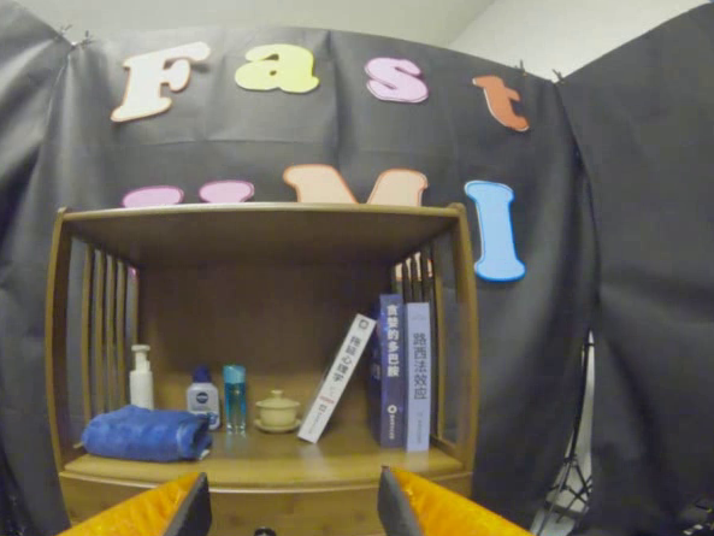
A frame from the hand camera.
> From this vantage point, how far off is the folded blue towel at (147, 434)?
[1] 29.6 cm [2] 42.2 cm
[2]
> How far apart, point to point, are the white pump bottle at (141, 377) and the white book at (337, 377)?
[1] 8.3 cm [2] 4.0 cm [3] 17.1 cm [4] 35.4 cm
[4]
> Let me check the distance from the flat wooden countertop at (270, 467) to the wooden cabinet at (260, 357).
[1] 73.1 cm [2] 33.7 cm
[2]
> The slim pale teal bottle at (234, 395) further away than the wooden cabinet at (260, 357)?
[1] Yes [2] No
[2]
